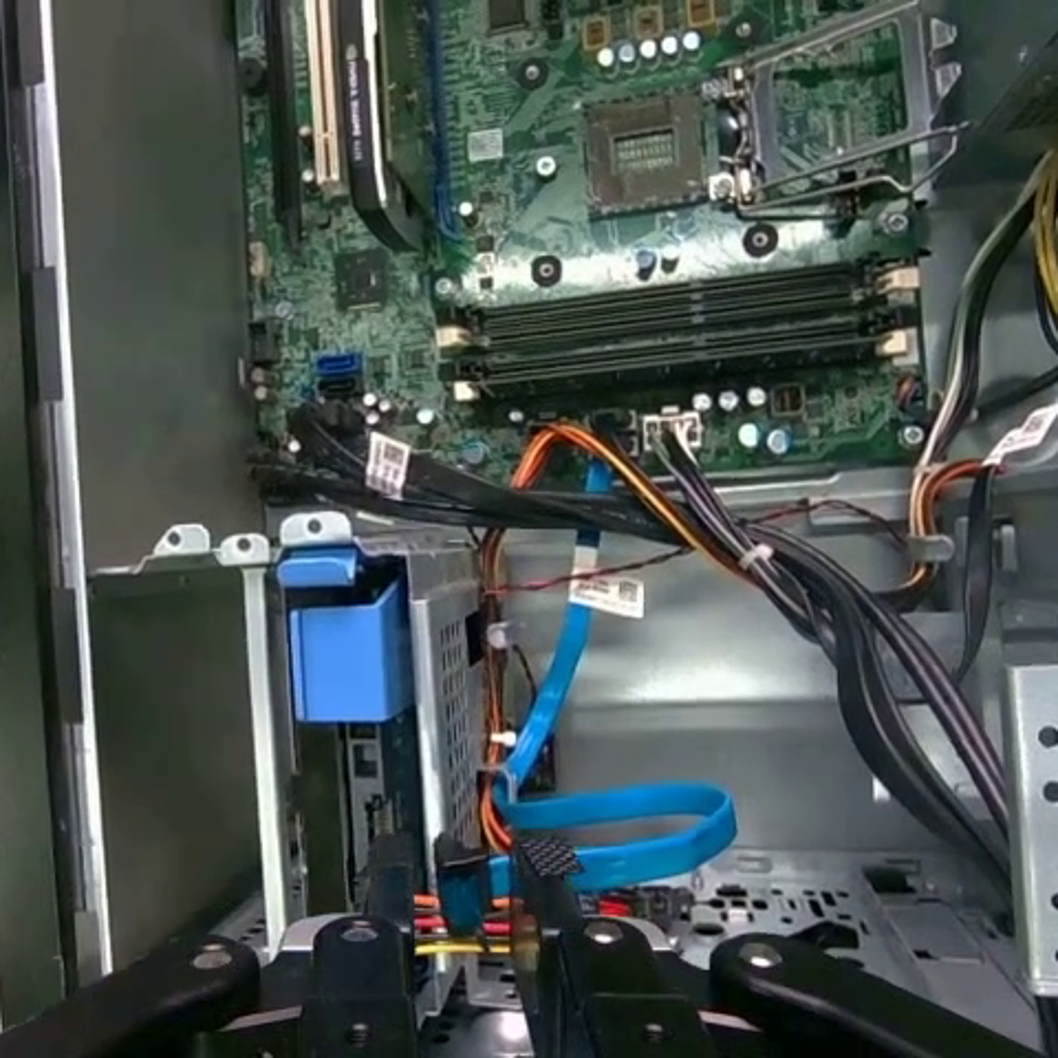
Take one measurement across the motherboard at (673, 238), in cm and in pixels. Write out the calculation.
Real span ≈ 24.8 cm
Edge pixels: (250, 238), (922, 238)
Apparent span = 922 - 250 = 672 px
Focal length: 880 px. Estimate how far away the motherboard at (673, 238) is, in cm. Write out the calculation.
Depth = focal length * real span / apparent span = 880 * 24.8 / 672 = 32.5 cm
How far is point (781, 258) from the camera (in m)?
0.305
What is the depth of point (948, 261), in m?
0.299
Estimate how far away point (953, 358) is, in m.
0.287
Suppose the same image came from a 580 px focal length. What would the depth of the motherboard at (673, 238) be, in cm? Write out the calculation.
Depth = focal length * real span / apparent span = 580 * 24.8 / 672 = 21.4 cm
